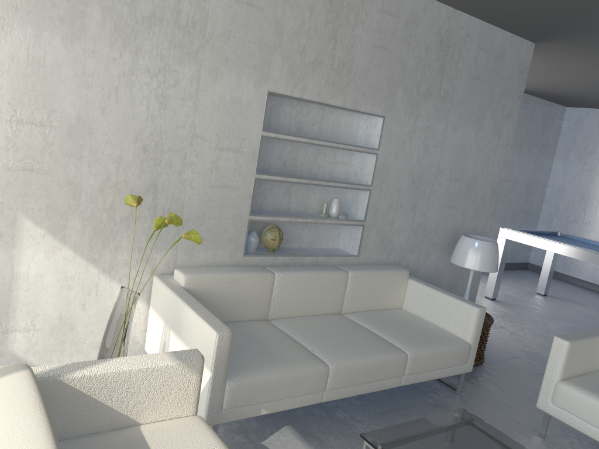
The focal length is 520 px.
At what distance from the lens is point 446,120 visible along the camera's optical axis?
3.86m

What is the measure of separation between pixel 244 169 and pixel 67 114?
38.6 inches

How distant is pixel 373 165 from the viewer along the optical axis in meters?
3.57

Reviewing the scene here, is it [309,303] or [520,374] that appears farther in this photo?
[520,374]

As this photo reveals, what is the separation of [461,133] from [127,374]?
3133mm

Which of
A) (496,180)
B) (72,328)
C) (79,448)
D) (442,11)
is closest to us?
(79,448)

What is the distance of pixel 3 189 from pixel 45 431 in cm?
146

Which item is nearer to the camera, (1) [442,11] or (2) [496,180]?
(1) [442,11]

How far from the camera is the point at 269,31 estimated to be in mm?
2893

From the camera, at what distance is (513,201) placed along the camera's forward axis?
7.43 meters

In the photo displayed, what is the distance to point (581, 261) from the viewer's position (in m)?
7.38

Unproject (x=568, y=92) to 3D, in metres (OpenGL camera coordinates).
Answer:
(3.30, 1.61, -6.35)

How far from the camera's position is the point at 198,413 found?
2289 mm

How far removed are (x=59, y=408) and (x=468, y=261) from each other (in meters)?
2.91

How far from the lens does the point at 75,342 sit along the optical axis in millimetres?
2688

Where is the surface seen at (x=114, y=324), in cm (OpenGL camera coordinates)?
(-82, -44, -230)

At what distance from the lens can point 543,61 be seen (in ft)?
15.9

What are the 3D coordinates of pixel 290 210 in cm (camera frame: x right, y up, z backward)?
(-6, 9, -352)

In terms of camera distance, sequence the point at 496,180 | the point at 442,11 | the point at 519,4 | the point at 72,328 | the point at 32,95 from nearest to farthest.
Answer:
1. the point at 32,95
2. the point at 72,328
3. the point at 519,4
4. the point at 442,11
5. the point at 496,180

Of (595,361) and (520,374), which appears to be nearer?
(595,361)

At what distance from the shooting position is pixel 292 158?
3431 millimetres

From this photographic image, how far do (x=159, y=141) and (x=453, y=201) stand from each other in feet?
7.99

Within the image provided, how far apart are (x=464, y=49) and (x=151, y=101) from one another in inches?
93.5
